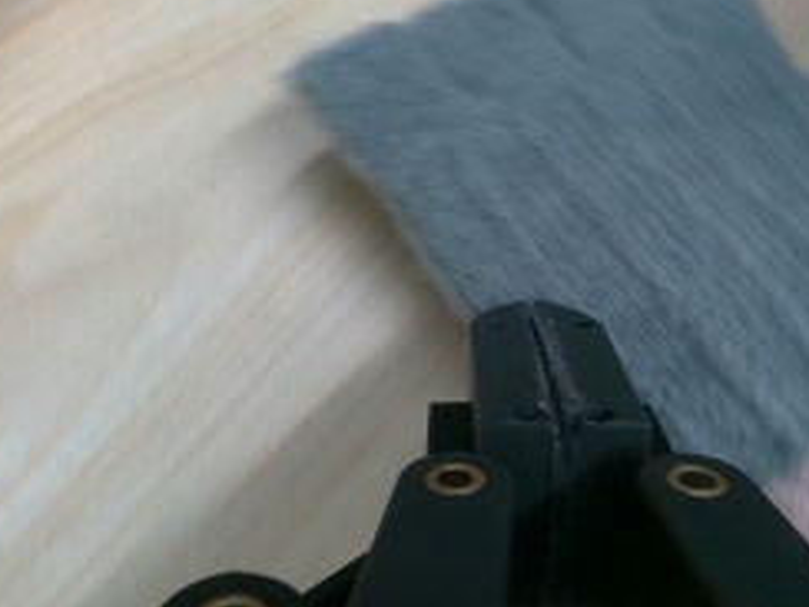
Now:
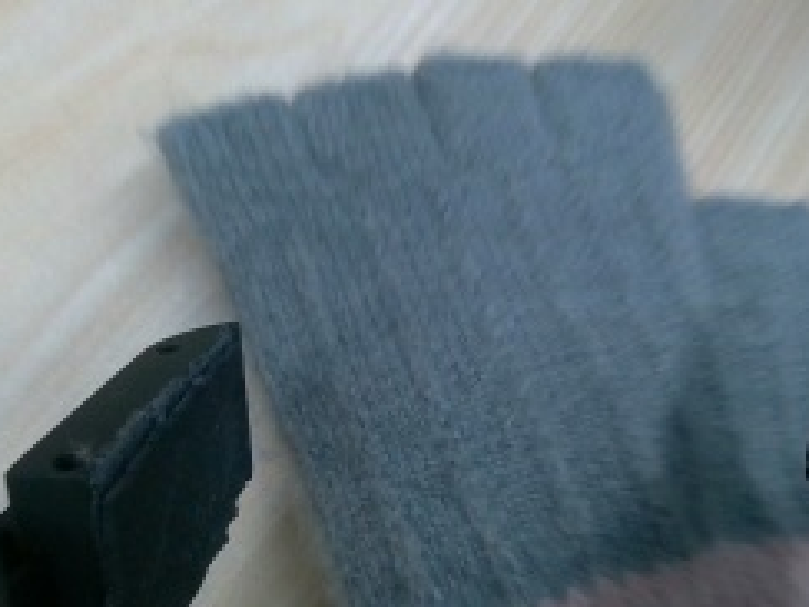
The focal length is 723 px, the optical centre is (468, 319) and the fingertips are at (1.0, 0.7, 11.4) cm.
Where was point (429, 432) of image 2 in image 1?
[668, 318]
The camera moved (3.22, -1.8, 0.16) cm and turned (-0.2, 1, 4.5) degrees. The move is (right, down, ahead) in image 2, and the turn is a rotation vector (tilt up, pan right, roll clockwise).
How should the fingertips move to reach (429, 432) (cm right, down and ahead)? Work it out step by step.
Match in image 1: (668, 318)
Lens distortion: small
With the camera's turn undone = (668, 318) rotated by (0.2, -1, -4.5) degrees = (654, 300)
Shift in x = 654 - 429 = 225 px
Pixels from centre = 654 - 468 = 186 px
Depth = (focal length · move right - pixels from centre · move ahead) / shift = (723 · 3.22 - 186 · 0.16) / 225 = (2328.06 - 29.76) / 225 = 2298.3 / 225 = 10.2 cm
Right of the camera = (x - centre x) · depth / focal length = (429 - 468) · 10.2 / 723 = -0.6 cm
Down from the camera = (y - centre y) · depth / focal length = (432 - 319) · 10.2 / 723 = 1.6 cm
From the fingertips = (right, down, depth) - fingertips = (-0.6, 1.6, 10.2) - (1.0, 0.7, 11.4) = (-1.6, 0.9, -1.2) cm
Between the fingers? yes
